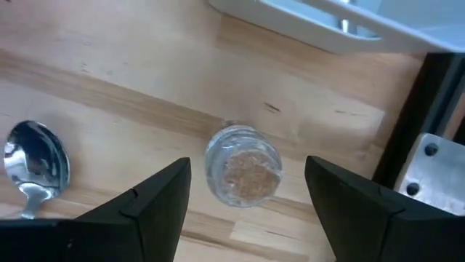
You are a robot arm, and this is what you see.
Measured at the fingertips, my distance to the metal spoon at pixel (36,161) is 13.2 cm.
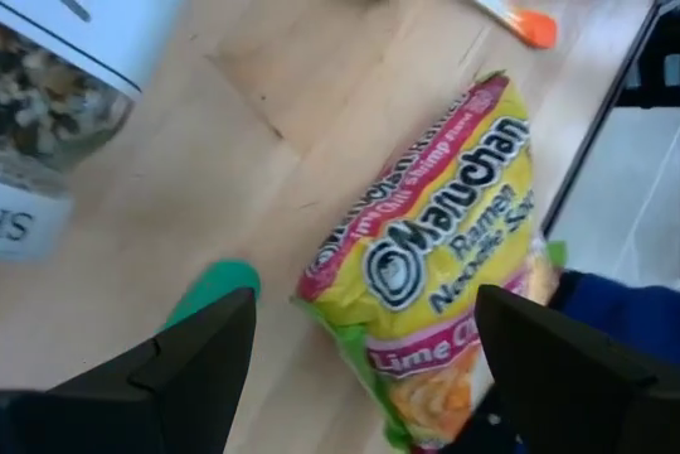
Measured at the fingertips, my distance to the yellow ramen noodle packet at pixel (432,238) is 3.6 cm.
